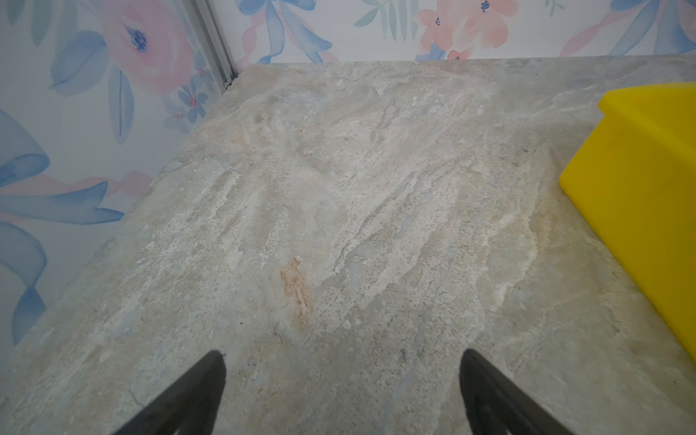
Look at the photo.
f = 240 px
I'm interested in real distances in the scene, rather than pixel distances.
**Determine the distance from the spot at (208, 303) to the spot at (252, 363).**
around 59 millimetres

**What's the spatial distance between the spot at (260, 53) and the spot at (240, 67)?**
around 51 millimetres

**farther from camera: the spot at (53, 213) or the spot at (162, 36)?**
the spot at (162, 36)

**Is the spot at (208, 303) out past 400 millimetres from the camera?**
nope

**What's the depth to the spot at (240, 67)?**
around 477 millimetres

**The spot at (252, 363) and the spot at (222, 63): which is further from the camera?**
the spot at (222, 63)

